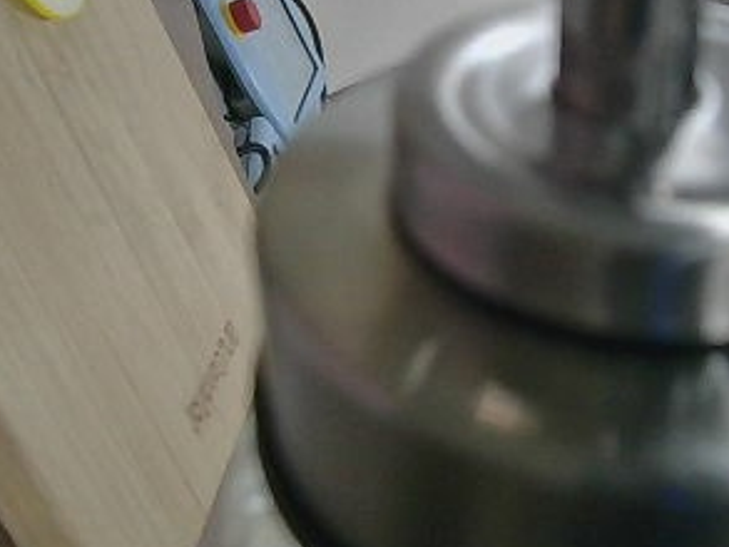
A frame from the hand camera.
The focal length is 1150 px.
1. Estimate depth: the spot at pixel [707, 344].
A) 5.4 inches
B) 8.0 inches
A) 5.4 inches
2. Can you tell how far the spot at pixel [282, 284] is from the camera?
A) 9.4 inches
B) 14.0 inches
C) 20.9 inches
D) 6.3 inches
D) 6.3 inches
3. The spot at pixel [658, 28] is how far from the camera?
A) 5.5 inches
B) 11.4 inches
A) 5.5 inches
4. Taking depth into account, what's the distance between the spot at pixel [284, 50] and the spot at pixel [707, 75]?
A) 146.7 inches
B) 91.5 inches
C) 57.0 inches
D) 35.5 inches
D) 35.5 inches
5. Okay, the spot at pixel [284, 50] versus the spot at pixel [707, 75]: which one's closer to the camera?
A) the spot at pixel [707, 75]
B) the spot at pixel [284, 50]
A) the spot at pixel [707, 75]
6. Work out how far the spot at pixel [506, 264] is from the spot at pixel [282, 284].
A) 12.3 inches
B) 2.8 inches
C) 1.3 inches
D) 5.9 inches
C) 1.3 inches
